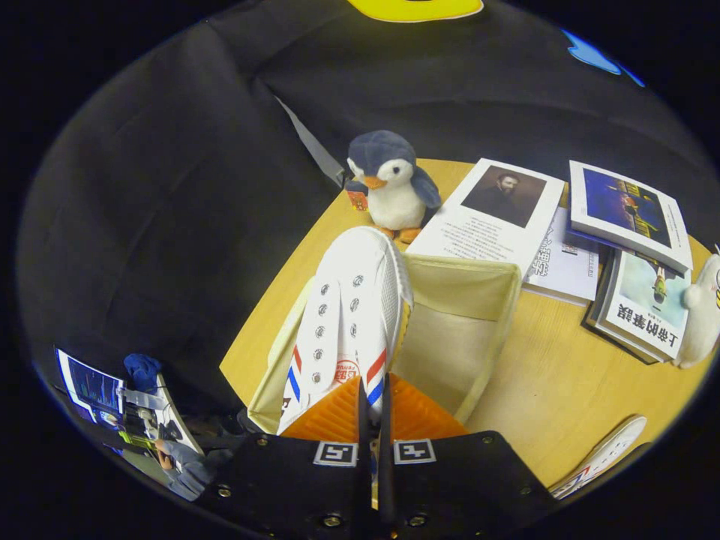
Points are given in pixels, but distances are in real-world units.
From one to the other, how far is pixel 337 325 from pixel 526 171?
1.459 feet

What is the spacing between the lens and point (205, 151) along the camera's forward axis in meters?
0.65

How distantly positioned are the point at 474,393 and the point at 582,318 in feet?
0.83

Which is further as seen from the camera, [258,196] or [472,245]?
[258,196]

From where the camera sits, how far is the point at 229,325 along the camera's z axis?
37.86 inches

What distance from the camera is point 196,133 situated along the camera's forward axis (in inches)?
22.95

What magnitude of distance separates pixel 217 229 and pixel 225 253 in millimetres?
111

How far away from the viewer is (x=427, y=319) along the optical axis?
13.92 inches

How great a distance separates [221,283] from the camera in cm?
89.4

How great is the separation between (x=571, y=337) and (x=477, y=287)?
197mm

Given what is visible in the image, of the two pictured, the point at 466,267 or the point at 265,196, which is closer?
the point at 466,267

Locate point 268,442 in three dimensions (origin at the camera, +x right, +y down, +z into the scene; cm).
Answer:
(-3.3, 6.7, 6.0)

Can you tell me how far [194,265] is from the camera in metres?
0.79

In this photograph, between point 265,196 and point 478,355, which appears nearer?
point 478,355

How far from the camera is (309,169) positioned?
0.96 metres

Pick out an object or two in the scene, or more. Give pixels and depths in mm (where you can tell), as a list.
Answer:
- open white booklet (488, 217): 326 mm
- open storage box (469, 316): 316 mm
- small white plush toy (706, 308)
- wooden tabletop (547, 390): 216 mm
- plush penguin (390, 187): 353 mm
- white shoe (349, 316): 145 mm

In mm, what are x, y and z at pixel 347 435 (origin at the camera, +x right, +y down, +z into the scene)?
(-6, 74, 75)

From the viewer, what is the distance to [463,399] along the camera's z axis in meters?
0.26
